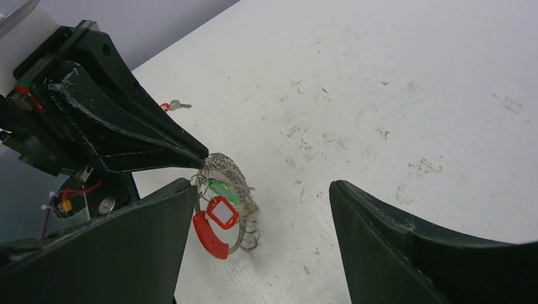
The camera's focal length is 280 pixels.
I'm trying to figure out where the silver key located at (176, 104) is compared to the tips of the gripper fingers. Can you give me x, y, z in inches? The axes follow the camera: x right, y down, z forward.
(-6.8, -4.3, 15.3)
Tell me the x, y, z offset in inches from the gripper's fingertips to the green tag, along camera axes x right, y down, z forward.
(-1.7, 0.6, 4.3)
